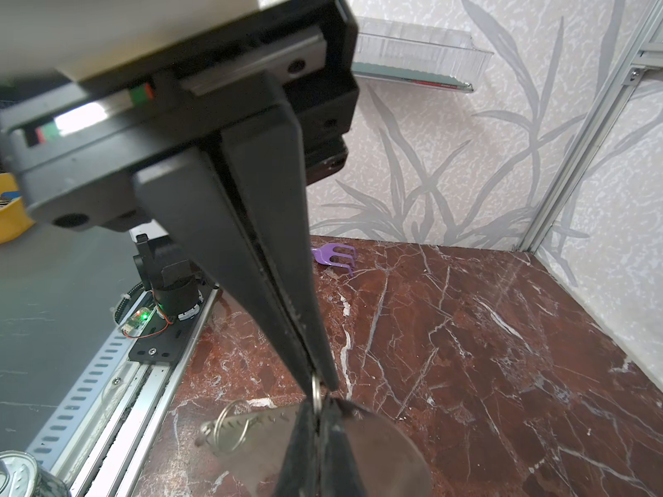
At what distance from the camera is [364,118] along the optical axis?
2.008ft

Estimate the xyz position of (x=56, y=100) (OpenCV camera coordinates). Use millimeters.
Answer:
(-70, -36, 68)

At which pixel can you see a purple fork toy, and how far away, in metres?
[334,255], 0.603 metres

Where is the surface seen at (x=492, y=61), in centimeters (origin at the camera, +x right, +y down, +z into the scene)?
(30.8, -33.6, 56.2)

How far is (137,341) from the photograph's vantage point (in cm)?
39.7

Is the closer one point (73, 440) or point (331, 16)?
point (331, 16)

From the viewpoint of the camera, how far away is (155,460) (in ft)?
0.980

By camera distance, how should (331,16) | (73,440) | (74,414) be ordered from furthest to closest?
(74,414) > (73,440) > (331,16)

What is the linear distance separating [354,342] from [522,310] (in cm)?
34.5

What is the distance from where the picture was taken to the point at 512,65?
22.25 inches

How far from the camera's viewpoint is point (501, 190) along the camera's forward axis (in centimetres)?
70.1

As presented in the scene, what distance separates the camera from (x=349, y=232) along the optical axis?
763 millimetres

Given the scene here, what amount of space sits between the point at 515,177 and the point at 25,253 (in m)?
1.064

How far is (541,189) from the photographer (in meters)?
0.698

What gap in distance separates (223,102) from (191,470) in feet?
1.211

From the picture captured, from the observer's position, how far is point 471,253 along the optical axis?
693mm

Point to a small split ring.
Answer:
(315, 394)

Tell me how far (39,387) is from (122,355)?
9.3 centimetres
